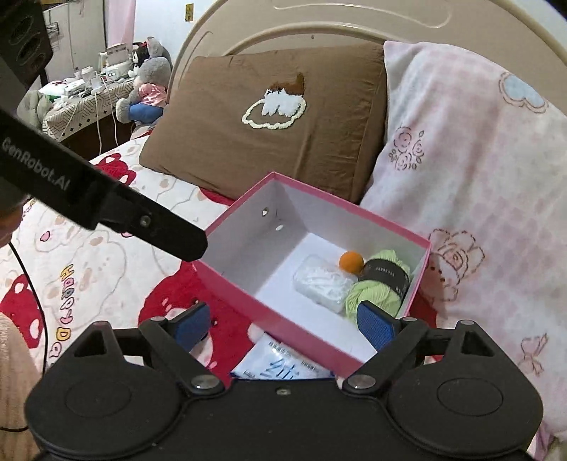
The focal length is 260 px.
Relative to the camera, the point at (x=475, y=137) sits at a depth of 0.23 metres.
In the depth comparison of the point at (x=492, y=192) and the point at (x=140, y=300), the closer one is the point at (x=492, y=192).
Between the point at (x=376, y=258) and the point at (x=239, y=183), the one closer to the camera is the point at (x=376, y=258).
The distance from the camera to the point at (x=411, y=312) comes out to 0.38 metres.
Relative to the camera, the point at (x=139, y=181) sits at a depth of 0.62 metres.
